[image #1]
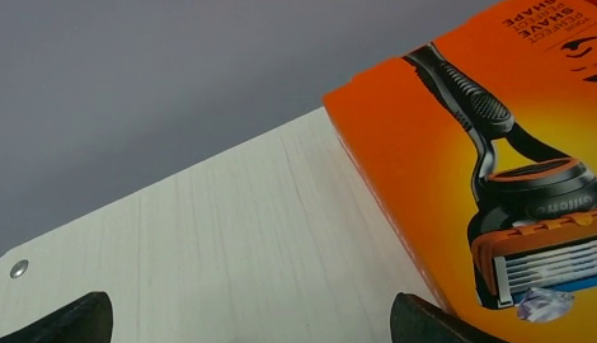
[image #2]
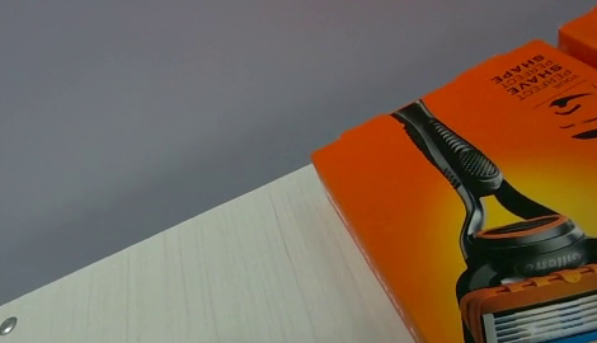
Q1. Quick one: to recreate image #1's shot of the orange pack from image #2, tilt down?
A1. yes

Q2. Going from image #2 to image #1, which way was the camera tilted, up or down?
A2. down

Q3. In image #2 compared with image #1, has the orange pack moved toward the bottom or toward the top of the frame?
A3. toward the bottom

